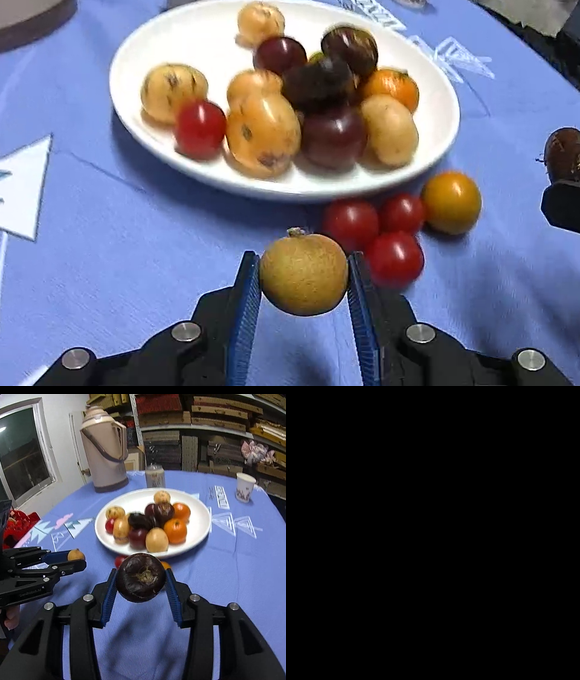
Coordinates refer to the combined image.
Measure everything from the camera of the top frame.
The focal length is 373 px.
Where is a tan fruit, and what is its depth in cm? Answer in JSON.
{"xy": [302, 273], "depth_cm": 10.6}
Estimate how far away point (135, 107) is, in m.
0.221
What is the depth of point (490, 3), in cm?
156.3
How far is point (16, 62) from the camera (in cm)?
28.6
